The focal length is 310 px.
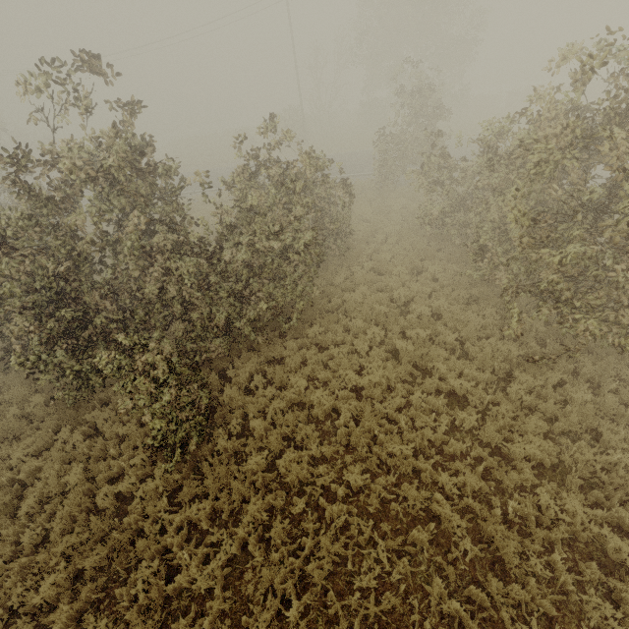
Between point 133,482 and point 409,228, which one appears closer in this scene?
point 133,482

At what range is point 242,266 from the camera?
875 cm

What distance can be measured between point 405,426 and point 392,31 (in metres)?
34.1

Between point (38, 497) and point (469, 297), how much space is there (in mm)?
13178

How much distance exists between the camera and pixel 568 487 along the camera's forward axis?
19.0 ft

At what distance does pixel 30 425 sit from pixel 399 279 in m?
12.5

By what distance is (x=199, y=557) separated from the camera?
591cm

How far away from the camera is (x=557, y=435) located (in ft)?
22.5

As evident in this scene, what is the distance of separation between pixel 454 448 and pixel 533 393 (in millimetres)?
2508

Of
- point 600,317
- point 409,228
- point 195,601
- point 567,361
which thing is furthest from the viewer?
point 409,228

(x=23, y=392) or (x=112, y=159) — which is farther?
(x=23, y=392)

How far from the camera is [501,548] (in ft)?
17.6

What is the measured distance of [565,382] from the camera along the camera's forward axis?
7.80 m

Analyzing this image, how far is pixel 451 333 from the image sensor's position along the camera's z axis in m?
9.22

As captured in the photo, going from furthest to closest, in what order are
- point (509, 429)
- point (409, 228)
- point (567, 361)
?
1. point (409, 228)
2. point (567, 361)
3. point (509, 429)

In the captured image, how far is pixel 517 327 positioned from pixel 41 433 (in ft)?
41.3

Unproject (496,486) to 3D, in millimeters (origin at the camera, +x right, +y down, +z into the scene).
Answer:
(3634, 3419, 6270)

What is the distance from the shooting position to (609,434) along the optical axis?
631cm

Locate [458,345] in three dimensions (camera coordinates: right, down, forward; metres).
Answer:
(4.13, 0.89, 9.02)

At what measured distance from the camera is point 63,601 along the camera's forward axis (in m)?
5.64

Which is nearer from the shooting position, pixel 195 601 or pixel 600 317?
pixel 195 601
